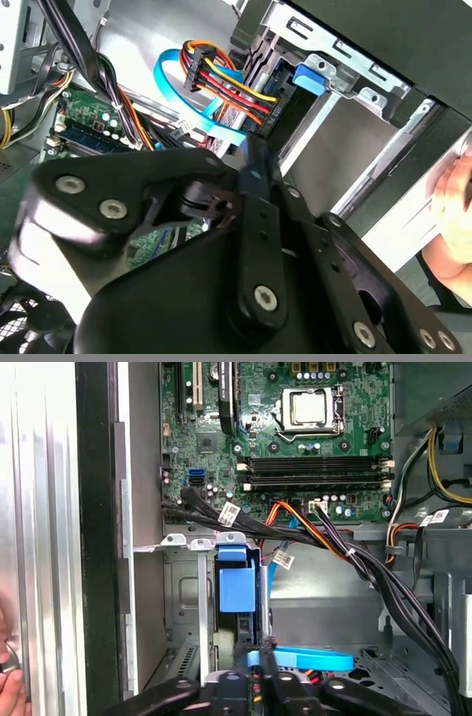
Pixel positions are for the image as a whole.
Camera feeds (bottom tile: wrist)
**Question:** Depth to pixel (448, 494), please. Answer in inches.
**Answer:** Pixel (448, 494) sits about 10.8 inches away.

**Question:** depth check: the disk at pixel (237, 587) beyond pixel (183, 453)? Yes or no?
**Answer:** No.

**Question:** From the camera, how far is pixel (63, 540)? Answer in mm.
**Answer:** 335 millimeters, roughly.

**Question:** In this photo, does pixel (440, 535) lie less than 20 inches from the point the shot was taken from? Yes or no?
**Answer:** Yes.

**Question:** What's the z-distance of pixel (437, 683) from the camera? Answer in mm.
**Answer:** The camera is 246 millimeters from pixel (437, 683).

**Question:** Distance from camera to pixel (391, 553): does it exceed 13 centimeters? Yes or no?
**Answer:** Yes.

